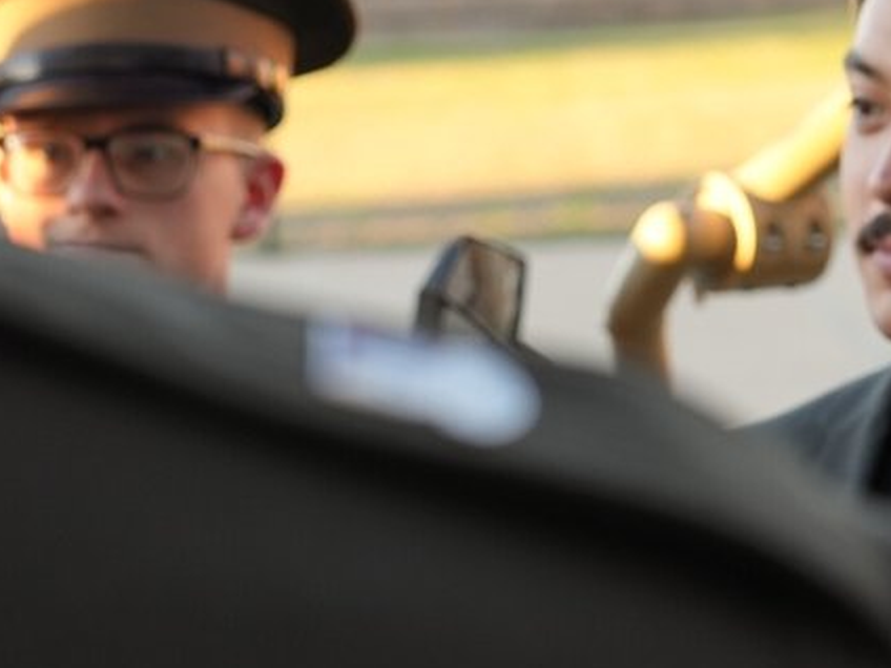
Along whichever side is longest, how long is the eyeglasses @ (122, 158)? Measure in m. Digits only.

0.15

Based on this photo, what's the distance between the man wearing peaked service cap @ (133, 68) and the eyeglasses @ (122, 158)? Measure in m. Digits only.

0.05

